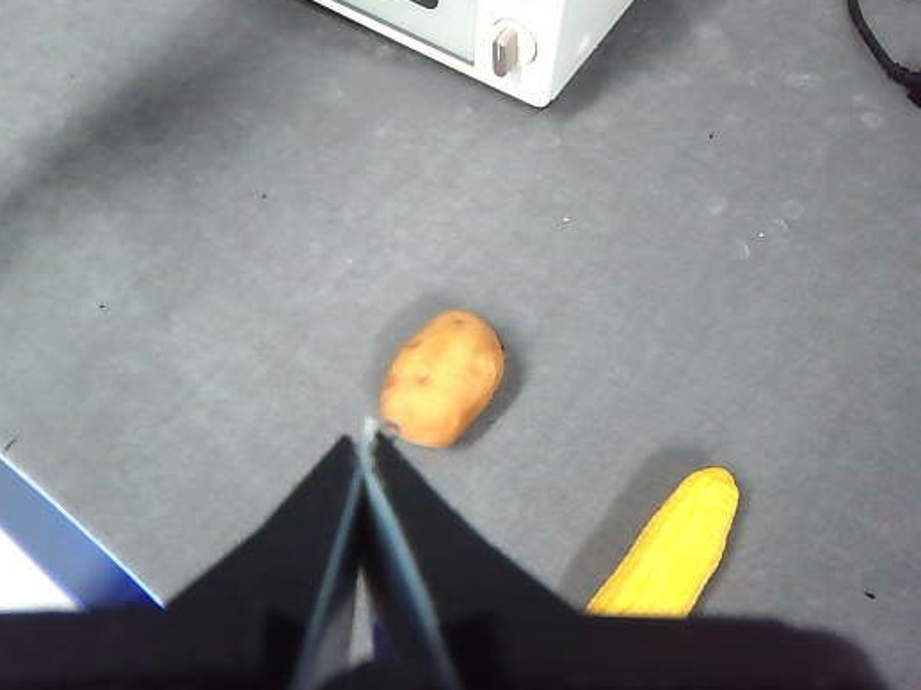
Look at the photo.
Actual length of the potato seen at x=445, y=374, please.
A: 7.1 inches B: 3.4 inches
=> B
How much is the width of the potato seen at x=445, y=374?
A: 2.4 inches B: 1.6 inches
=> A
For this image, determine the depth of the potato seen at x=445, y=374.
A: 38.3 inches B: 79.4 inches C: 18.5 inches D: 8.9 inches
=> C
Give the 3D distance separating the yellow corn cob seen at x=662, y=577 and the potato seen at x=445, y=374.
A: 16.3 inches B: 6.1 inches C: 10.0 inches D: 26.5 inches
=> B
